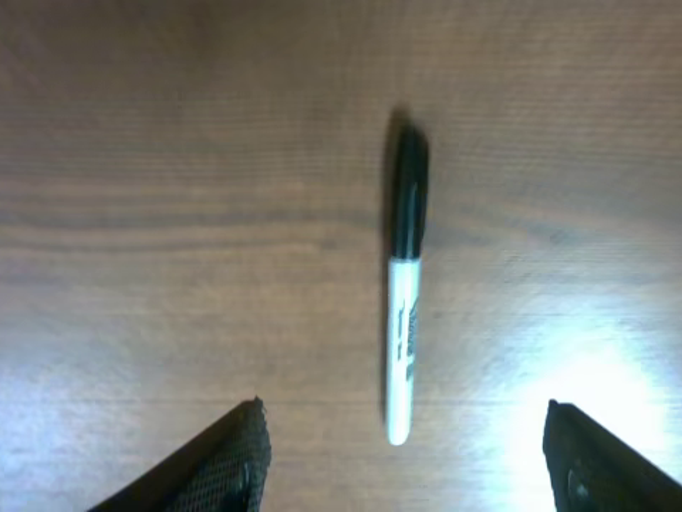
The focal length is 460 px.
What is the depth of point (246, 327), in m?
0.200
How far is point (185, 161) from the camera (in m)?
0.182
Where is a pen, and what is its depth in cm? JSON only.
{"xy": [411, 164], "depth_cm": 17.7}
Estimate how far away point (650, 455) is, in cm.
21.6
